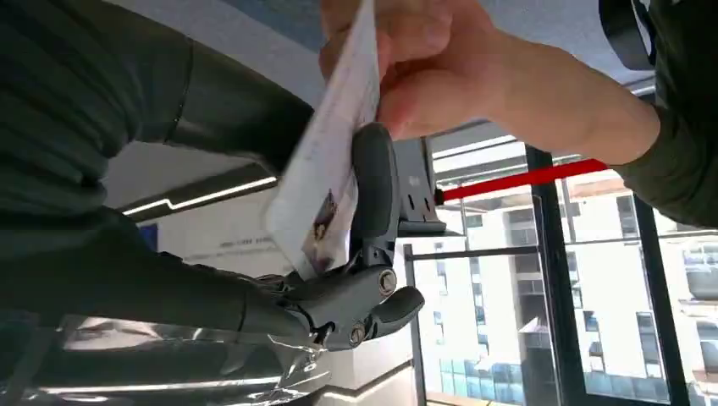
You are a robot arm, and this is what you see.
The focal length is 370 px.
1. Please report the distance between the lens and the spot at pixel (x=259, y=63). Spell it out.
One hundred eighty-four centimetres
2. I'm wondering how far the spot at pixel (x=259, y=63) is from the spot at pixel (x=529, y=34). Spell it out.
One hundred thirty-four centimetres
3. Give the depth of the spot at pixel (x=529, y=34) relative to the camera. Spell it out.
One hundred seventy-seven centimetres
